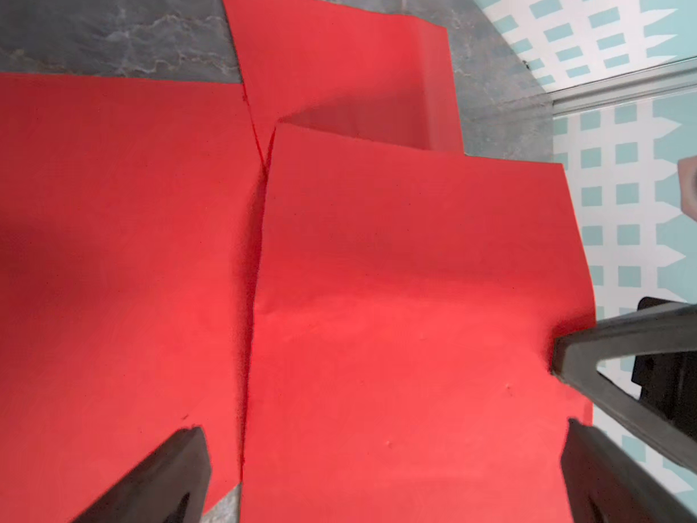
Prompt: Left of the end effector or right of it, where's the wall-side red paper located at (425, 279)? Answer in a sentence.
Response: In the photo, the wall-side red paper located at (425, 279) is found to the right of the gripper.

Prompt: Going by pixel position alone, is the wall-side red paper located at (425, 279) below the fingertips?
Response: No.

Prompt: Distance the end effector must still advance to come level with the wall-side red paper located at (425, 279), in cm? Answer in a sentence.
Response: In the gripper's forward direction, the gap from the tips to the wall-side red paper located at (425, 279) measures 7.5 cm.

